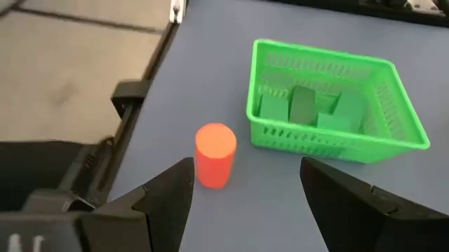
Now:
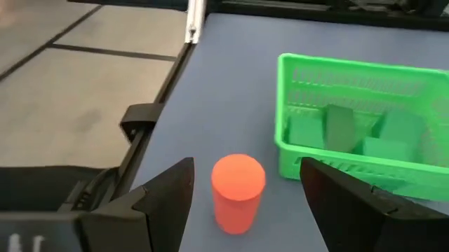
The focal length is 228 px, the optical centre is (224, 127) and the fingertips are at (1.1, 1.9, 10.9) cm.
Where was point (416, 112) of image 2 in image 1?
[364, 94]
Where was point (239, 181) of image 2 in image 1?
[215, 143]
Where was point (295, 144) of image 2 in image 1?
[263, 117]
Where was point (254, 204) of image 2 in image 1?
[228, 162]
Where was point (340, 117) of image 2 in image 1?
[303, 96]
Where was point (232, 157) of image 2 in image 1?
[211, 126]
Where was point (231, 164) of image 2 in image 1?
[210, 132]
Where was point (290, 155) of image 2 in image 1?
[259, 126]
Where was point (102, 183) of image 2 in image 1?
[102, 148]
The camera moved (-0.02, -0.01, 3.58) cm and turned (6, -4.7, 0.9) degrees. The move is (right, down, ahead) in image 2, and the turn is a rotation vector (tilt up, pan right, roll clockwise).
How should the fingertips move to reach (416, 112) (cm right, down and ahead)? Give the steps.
In image 1: (364, 94)
Lens distortion: small
With the camera's turn undone = (364, 94) rotated by (-6, 4.7, -0.9) degrees = (389, 115)
Shift in x = 389 − 416 = -27 px
Pixels from centre = 389 − 224 = 165 px
Depth = (focal length × move right − pixels from centre × move ahead) ÷ shift = (228 × (-0.02) − 165 × 3.58) ÷ (-27) = (-4.56 − 590.7) ÷ (-27) = -595.26 ÷ (-27) = 22.0 cm
Right of the camera ≈ 18.7 cm
Down from the camera ≈ -1.5 cm
Offset = (right, down, depth) − fingertips = (18.7, -1.5, 22.0) − (1.1, 1.9, 10.9) = (17.6, -3.4, 11.1) cm
If I closed now, would that point be between the fingertips? no
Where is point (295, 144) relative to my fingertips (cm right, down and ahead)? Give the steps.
In image 1: (263, 117)
Lens distortion: small
With the camera's turn undone = (263, 117) rotated by (-6, 4.7, -0.9) degrees = (283, 140)
Shift in x = 283 − 295 = -12 px
Pixels from centre = 283 − 224 = 59 px
Depth = (focal length × move right − pixels from centre × move ahead) ÷ shift = (228 × (-0.02) − 59 × 3.58) ÷ (-12) = (-4.56 − 211.22) ÷ (-12) = -215.78 ÷ (-12) = 18.0 cm
Right of the camera = (x − centre x) × depth ÷ focal length = (295 − 224) × 18.0 ÷ 228 = 5.6 cm
Down from the camera = (y − centre y) × depth ÷ focal length = (144 − 127) × 18.0 ÷ 228 = 1.3 cm
Offset = (right, down, depth) − fingertips = (5.6, 1.3, 18.0) − (1.1, 1.9, 10.9) = (4.5, -0.6, 7.1) cm
If I closed now, would that point be between the fingertips? no
